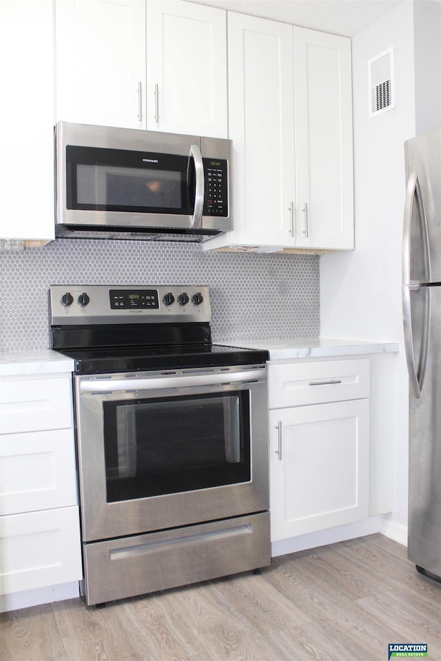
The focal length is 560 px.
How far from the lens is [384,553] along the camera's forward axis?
2414mm

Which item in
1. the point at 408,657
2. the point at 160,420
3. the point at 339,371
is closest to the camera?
the point at 408,657

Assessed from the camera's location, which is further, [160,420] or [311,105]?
[311,105]

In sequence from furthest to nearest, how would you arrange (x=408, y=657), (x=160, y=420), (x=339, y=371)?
1. (x=339, y=371)
2. (x=160, y=420)
3. (x=408, y=657)

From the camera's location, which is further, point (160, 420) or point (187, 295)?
point (187, 295)

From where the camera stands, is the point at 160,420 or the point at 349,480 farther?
the point at 349,480

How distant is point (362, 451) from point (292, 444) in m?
0.38

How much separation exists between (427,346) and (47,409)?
1.40 m

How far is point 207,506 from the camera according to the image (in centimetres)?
214

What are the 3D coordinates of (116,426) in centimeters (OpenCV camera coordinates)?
(-37, 34, 199)

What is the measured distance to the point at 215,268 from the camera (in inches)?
112

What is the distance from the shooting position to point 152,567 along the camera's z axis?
80.7 inches

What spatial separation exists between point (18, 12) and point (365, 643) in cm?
254

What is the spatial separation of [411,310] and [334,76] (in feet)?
4.45

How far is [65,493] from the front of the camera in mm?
1962

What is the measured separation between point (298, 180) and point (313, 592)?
1802 mm

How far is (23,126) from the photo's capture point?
214cm

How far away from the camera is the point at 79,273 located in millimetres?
2527

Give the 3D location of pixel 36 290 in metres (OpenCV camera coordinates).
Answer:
(-0.81, -0.18, 2.45)

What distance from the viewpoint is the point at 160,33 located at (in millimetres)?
2355

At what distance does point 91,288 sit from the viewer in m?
2.47

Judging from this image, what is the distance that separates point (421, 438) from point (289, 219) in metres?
1.16

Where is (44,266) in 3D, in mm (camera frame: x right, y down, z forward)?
(-778, -282, 2465)
